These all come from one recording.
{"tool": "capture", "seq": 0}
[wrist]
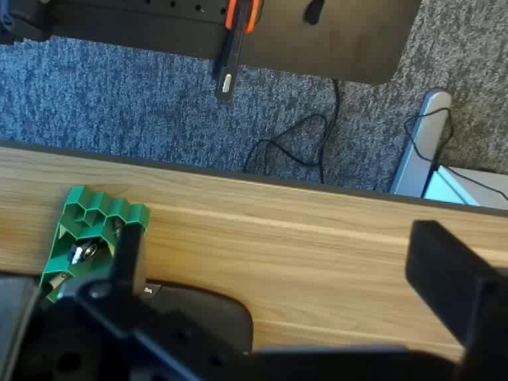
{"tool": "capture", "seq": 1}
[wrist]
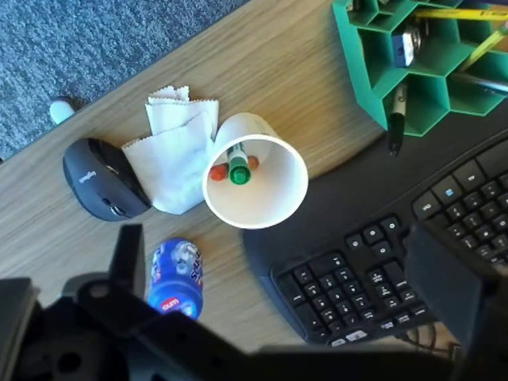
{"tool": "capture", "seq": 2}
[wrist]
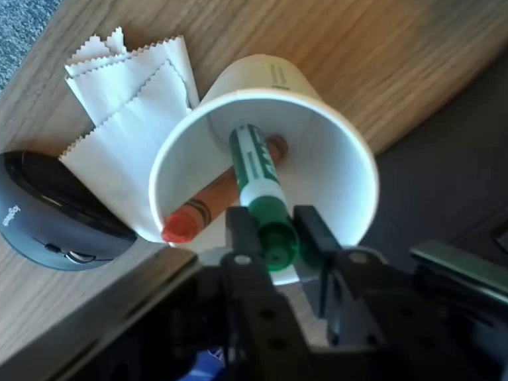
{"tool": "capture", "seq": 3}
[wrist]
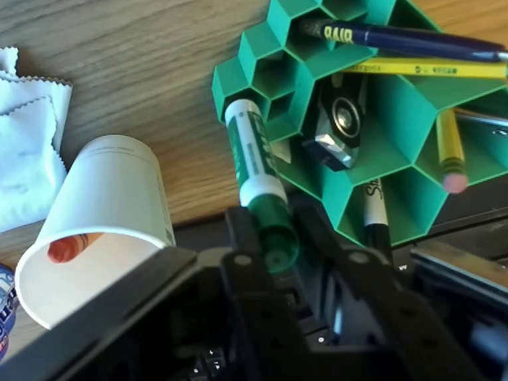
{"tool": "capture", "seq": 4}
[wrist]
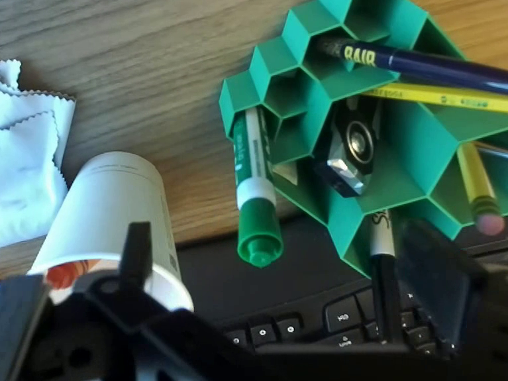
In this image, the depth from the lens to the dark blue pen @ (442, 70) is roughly 0.19 m.
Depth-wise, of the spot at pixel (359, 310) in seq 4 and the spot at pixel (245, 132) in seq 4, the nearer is the spot at pixel (245, 132) in seq 4.
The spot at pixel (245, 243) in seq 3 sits 0.14 m from the camera.
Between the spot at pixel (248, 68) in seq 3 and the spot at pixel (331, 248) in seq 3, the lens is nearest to the spot at pixel (331, 248) in seq 3.
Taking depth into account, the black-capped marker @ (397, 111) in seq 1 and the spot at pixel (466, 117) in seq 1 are 0.11 m apart.
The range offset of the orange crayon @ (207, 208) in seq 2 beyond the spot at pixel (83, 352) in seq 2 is 0.12 m.
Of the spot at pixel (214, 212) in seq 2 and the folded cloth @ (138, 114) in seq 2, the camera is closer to the spot at pixel (214, 212) in seq 2.
